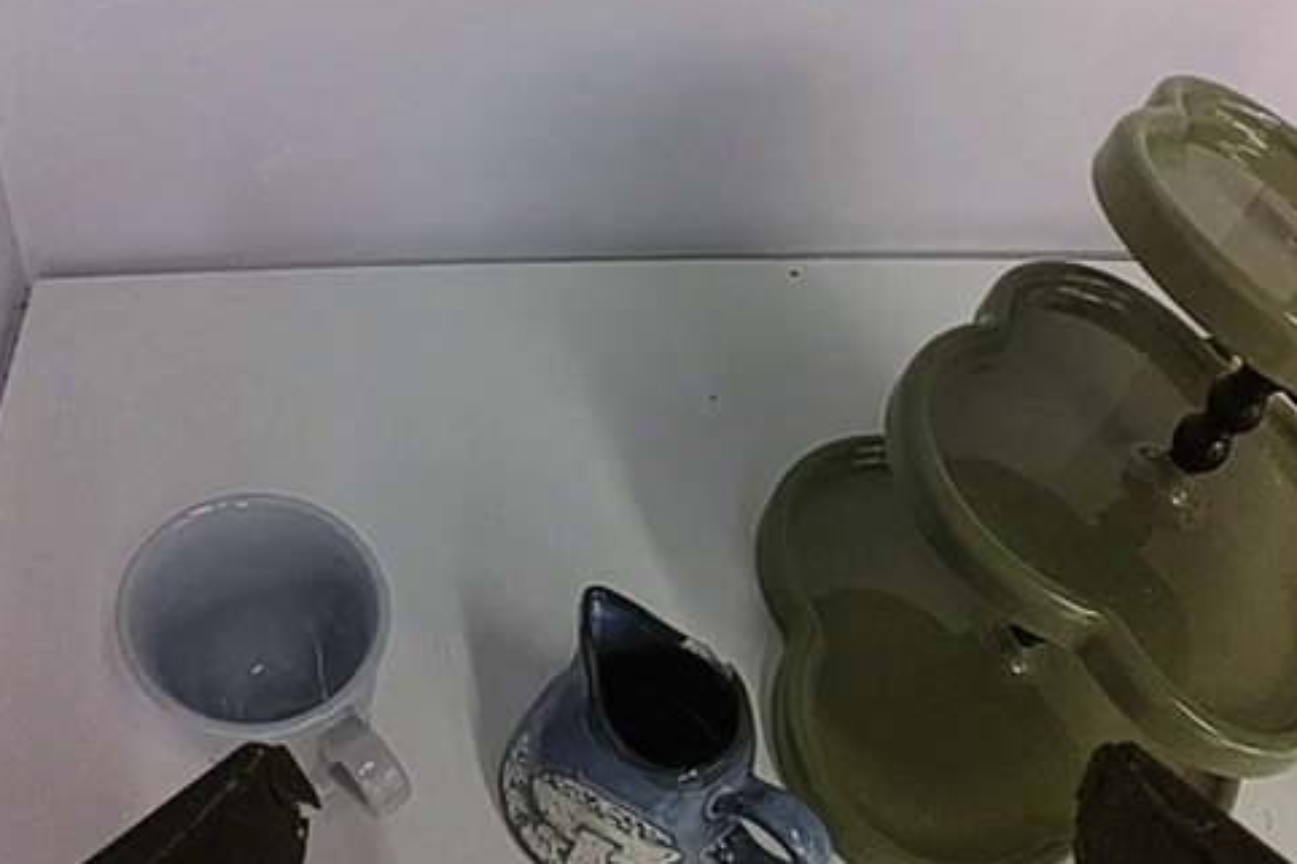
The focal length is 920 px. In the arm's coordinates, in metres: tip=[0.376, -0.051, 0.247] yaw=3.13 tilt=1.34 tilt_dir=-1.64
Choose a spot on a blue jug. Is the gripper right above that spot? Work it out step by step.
Blue jug: at (641, 760)
Where the gripper would land: below the image
Error right in the image ≈ 0.023 m
Error up in the image ≈ 0.081 m
Image right, in the arm's axes = (cos(yaw), sin(yaw)) = (cos(3.13), sin(3.13)) = (-1.000, 0.012)
Image up, in the arm's axes = (-sin(yaw), cos(yaw)) = (-0.012, -1.000)
Move = error right · image right + error up · image up = 0.023 · (-1.000, 0.012) + 0.081 · (-0.012, -1.000) = (-0.024, -0.081) m
Target = tip + move = (0.376, -0.051) + (-0.024, -0.081) = (0.352, -0.132) m
Length of the move = √((-0.024)² + (-0.081)²) = 0.084 m
Lined up (within 0.02 m)? 0.084 ≥ 0.02, so no
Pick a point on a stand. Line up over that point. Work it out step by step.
Stand: at (1072, 596)
Where the gripper would land: below the image
Error right in the image ≈ 0.148 m
Error up in the image ≈ 0.117 m
Image right, in the arm's axes = (cos(yaw), sin(yaw)) = (cos(3.13), sin(3.13)) = (-1.000, 0.012)
Image up, in the arm's axes = (-sin(yaw), cos(yaw)) = (-0.012, -1.000)
Move = error right · image right + error up · image up = 0.148 · (-1.000, 0.012) + 0.117 · (-0.012, -1.000) = (-0.149, -0.115) m
Target = tip + move = (0.376, -0.051) + (-0.149, -0.115) = (0.227, -0.166) m
Length of the move = √((-0.149)² + (-0.115)²) = 0.188 m
Lined up before moving (within 0.02 m)? 0.188 ≥ 0.02, so no
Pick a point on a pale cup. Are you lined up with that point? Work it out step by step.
Pale cup: at (256, 617)
Where the gripper would land: below the image
Error right in the image ≈ -0.112 m
Error up in the image ≈ 0.123 m
Image right, in the arm's axes = (cos(yaw), sin(yaw)) = (cos(3.13), sin(3.13)) = (-1.000, 0.012)
Image up, in the arm's axes = (-sin(yaw), cos(yaw)) = (-0.012, -1.000)
Move = error right · image right + error up · image up = -0.112 · (-1.000, 0.012) + 0.123 · (-0.012, -1.000) = (0.111, -0.124) m
Target = tip + move = (0.376, -0.051) + (0.111, -0.124) = (0.487, -0.175) m
Length of the move = √(0.111² + (-0.124)²) = 0.166 m
Lined up (within 0.02 m)? 0.166 ≥ 0.02, so no
